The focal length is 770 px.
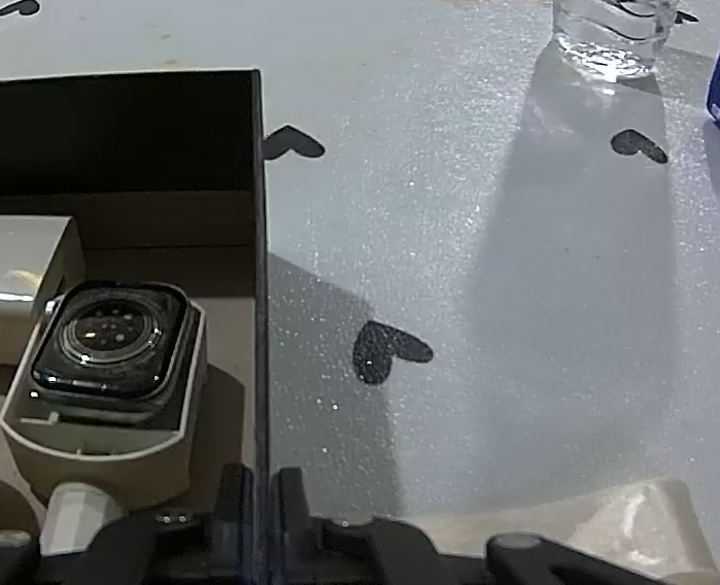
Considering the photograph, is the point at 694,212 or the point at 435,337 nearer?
the point at 435,337

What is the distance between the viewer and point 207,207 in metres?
0.243

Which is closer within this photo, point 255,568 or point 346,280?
point 255,568

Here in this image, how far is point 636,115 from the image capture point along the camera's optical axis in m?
0.352

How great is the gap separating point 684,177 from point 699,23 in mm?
207

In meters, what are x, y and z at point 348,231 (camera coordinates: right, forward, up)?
(-0.004, 0.273, 0.022)

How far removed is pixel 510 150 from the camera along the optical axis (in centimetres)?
31.8

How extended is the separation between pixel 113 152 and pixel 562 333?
6.07 inches

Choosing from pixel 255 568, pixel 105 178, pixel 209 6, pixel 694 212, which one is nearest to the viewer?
pixel 255 568

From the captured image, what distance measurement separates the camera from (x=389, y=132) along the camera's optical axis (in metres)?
0.321

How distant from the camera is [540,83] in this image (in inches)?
14.33

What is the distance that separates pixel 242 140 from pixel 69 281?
0.069m

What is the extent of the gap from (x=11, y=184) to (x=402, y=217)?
138 millimetres

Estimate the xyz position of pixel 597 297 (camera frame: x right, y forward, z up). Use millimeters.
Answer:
(83, 257, -2)

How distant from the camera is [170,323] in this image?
0.636ft

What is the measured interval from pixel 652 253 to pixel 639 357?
2.22 inches

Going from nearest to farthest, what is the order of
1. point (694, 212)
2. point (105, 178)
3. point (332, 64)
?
point (105, 178), point (694, 212), point (332, 64)

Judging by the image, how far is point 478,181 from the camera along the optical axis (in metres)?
0.300

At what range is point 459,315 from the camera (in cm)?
24.5

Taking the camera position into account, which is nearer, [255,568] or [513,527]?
[255,568]

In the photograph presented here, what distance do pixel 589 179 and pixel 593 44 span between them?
0.106 metres

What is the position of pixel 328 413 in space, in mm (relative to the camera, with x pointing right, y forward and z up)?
(-9, 214, -34)

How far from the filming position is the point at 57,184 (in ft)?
0.760
